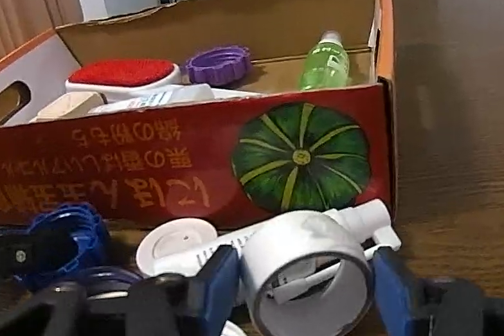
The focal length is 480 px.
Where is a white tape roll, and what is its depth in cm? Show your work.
Pixel: (292, 244)
Edge pixels: (245, 298), (366, 258)
Span in pixels = sqrt((366 - 245)**2 + (298 - 258)**2) = 127 px
True span ~ 3.9 cm
Depth = focal length * true span / span in pixels = 480 * 3.9 / 127 = 14.7 cm
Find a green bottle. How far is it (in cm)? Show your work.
Pixel: (328, 59)
Edge pixels: (305, 60), (348, 60)
Span in pixels = 348 - 305 = 43 px
True span ~ 3.0 cm
Depth = focal length * true span / span in pixels = 480 * 3.0 / 43 = 33.5 cm
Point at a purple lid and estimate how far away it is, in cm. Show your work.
Pixel: (224, 65)
Edge pixels: (188, 77), (249, 56)
Span in pixels = sqrt((249 - 188)**2 + (77 - 56)**2) = 65 px
True span ~ 5.3 cm
Depth = focal length * true span / span in pixels = 480 * 5.3 / 65 = 39.1 cm
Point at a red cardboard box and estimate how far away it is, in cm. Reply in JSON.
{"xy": [234, 163], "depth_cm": 20.4}
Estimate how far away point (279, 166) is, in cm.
20.2
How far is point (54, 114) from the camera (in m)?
0.32
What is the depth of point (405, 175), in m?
0.25
